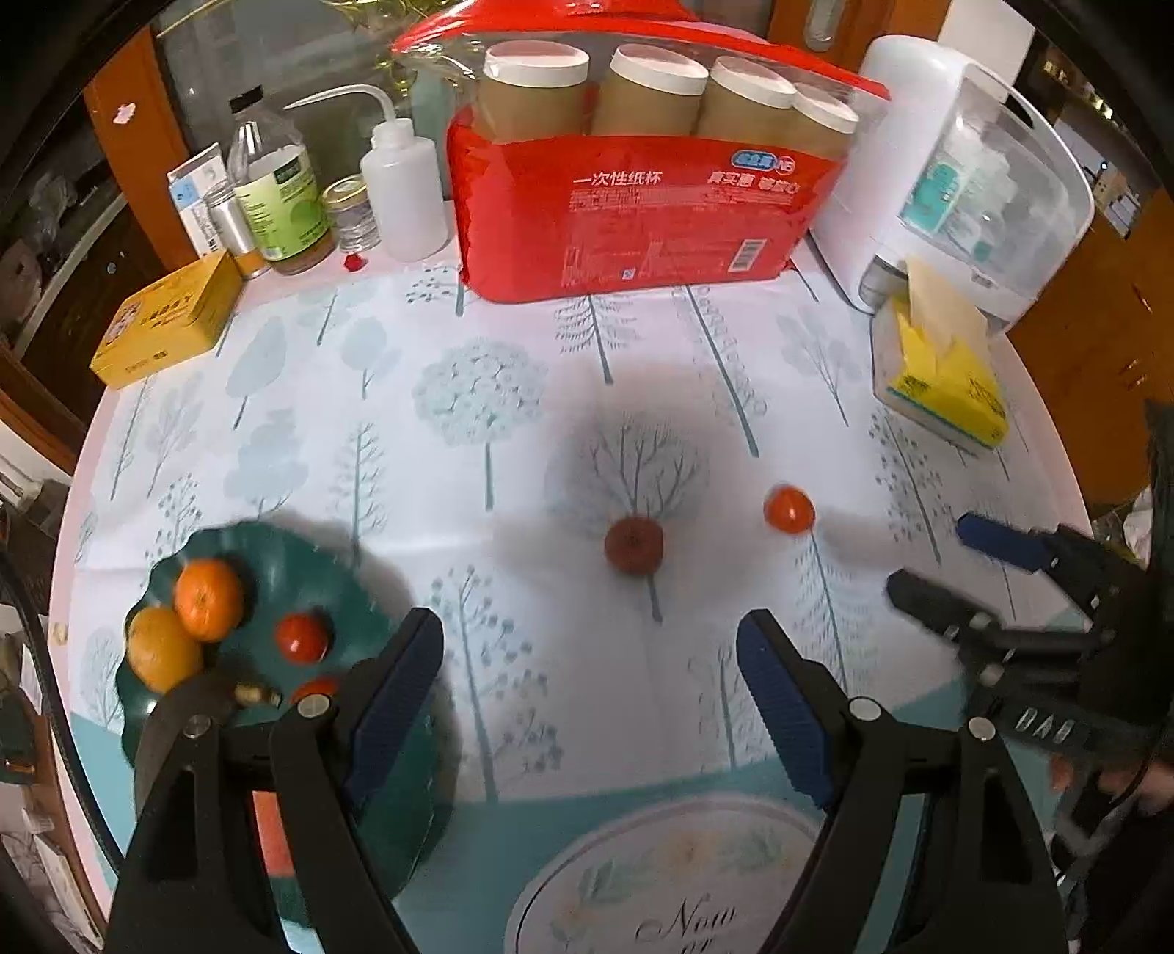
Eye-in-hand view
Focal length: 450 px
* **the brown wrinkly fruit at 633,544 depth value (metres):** 0.22
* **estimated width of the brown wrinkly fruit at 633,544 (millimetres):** 29
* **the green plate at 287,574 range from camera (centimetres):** 21
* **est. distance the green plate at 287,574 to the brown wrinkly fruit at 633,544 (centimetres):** 19
